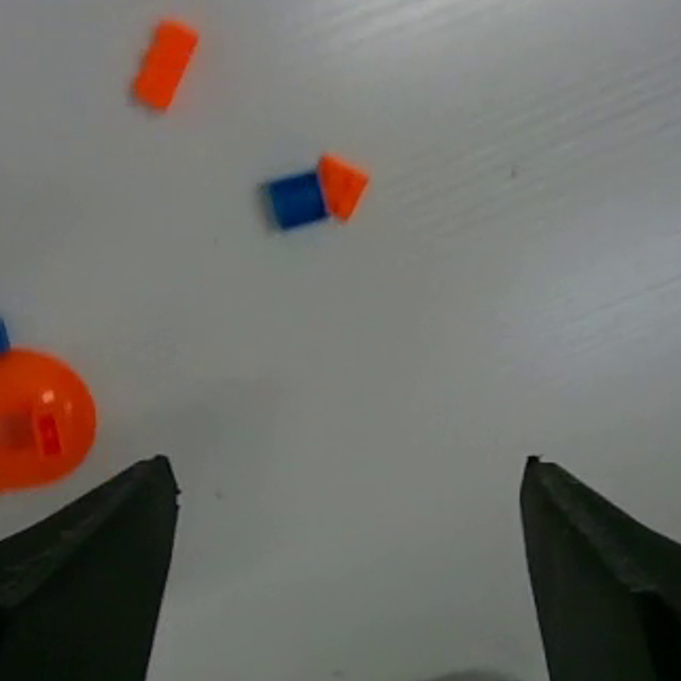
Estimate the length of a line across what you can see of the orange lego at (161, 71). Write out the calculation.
Real size ≈ 2.5 cm
Opposite edges: (147, 105), (182, 23)
Size in pixels = √((182 - 147)² + (105 - 23)²) = 89 px
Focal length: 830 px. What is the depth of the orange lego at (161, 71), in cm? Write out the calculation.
Depth = focal length × real size / size in pixels = 830 × 2.5 / 89 = 23.3 cm
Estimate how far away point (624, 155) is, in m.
0.281
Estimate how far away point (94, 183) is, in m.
0.247
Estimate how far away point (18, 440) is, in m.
0.253
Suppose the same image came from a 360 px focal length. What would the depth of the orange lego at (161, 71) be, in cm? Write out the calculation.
Depth = focal length × real size / size in pixels = 360 × 2.5 / 89 = 10.1 cm
